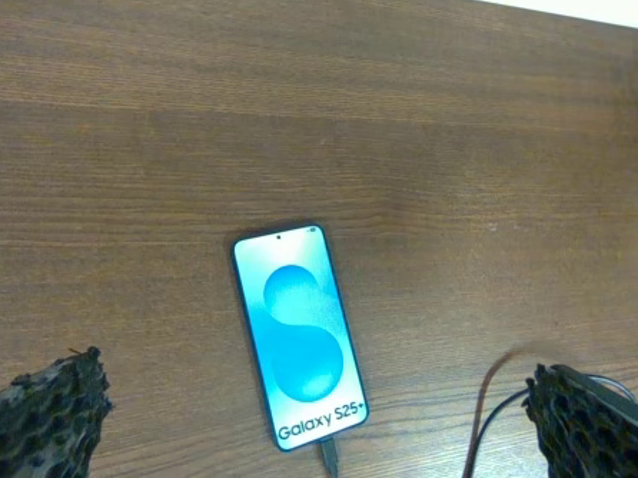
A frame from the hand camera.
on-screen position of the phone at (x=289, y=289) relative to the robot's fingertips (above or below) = above
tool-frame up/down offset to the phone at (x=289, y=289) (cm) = 13.0 down
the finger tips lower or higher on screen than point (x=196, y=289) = lower
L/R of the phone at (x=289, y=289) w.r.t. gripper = left
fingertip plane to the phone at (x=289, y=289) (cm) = 22.4
